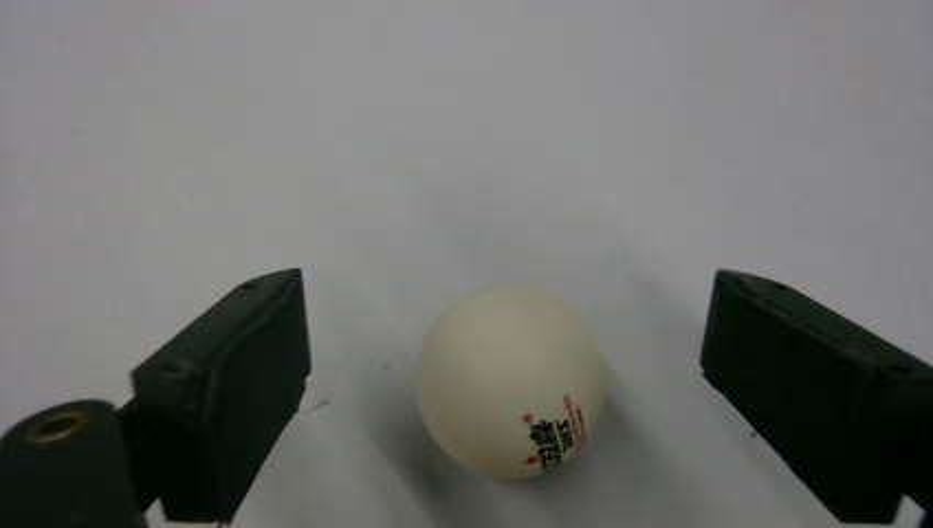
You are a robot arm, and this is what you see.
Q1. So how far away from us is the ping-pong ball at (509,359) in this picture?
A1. Maybe 8.8cm.

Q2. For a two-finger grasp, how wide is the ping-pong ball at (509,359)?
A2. 3.7cm or so.

